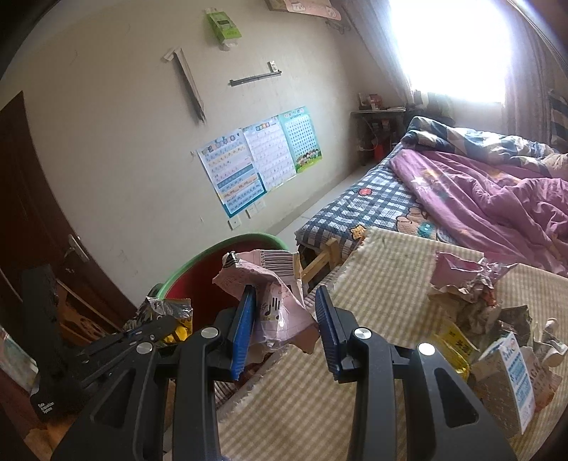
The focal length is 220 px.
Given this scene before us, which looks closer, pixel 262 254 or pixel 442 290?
pixel 262 254

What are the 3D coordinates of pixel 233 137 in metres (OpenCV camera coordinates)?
(-0.380, -0.757, 1.464)

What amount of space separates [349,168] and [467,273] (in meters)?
2.56

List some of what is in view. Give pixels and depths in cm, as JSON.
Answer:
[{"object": "crumpled pink wrapper", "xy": [269, 290], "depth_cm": 11.4}]

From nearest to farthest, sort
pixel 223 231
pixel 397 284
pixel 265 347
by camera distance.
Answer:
1. pixel 265 347
2. pixel 397 284
3. pixel 223 231

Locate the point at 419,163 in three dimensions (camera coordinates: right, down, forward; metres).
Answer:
(0.862, -0.484, 1.138)

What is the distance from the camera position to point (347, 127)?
231.3cm

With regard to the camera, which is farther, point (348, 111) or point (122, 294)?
point (348, 111)

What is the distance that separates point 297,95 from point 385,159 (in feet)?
3.36

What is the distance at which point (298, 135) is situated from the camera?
1.87 m

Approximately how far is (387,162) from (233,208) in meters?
1.21

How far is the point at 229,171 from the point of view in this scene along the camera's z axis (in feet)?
5.03

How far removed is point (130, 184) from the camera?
1.08 meters

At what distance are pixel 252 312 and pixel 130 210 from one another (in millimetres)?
1412

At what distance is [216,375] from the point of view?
63 mm

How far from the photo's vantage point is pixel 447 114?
166.6cm

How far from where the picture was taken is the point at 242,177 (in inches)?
63.89

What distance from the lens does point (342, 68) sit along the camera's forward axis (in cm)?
201.3
